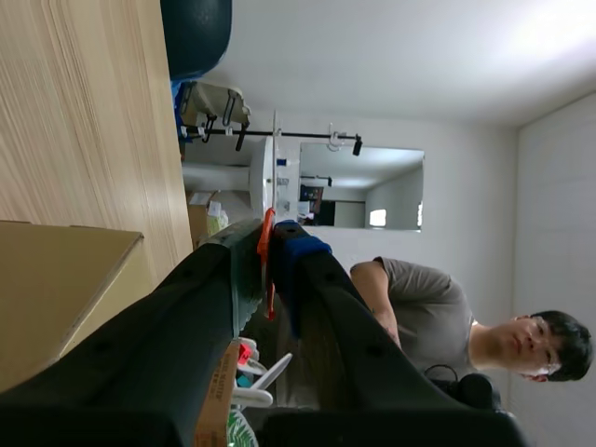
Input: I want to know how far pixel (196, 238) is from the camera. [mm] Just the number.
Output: 2108
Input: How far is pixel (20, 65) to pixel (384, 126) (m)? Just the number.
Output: 2.484
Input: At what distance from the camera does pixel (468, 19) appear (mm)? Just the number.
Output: 1420
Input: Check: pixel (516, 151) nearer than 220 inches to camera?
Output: Yes.
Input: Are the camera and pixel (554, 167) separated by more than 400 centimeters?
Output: No.
